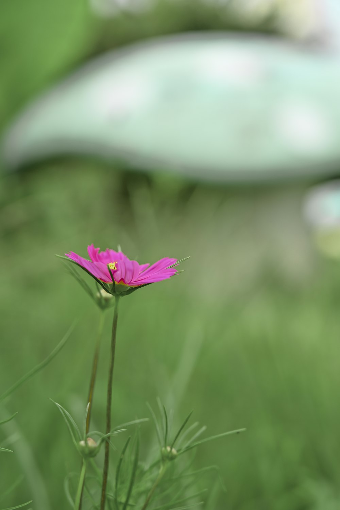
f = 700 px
depth at the pink flower @ 123,268 ... 38.2 cm
measured depth of the slender stalk @ 94,369 ... 40.1 cm
the pink flower @ 123,268–the slender stalk @ 94,369 distance ... 6.4 cm
